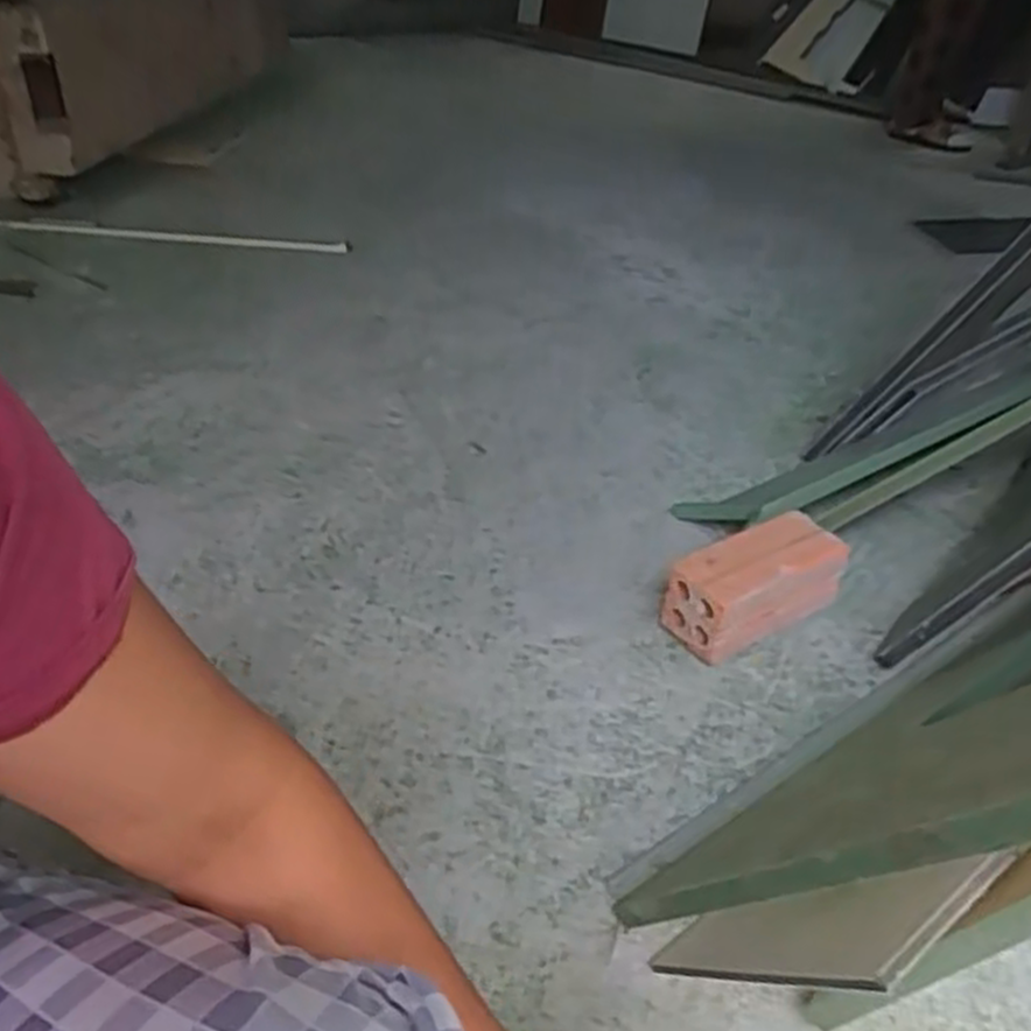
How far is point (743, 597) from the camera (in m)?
0.85
